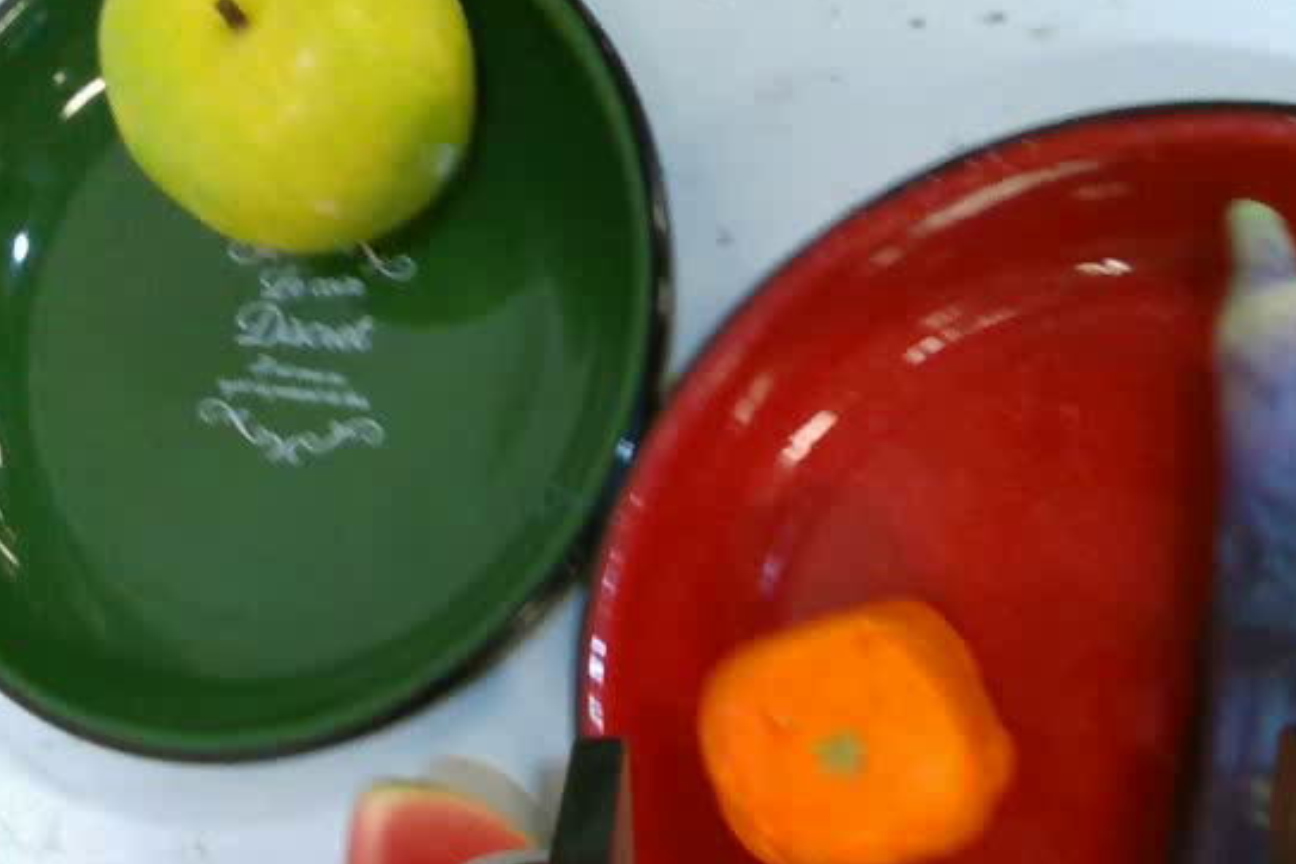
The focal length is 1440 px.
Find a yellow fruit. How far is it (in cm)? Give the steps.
Pixel: (285, 84)
Edge pixels: (108, 103), (476, 103)
Size in pixels = 476 - 108 = 368 px
Physical size ≈ 8.3 cm
Distance from the camera = focal length * physical size / size in pixels = 1440 * 8.3 / 368 = 32.5 cm
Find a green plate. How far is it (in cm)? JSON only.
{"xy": [58, 552], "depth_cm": 39.1}
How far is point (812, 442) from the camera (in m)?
0.34
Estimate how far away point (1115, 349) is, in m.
0.32
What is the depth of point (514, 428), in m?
0.36
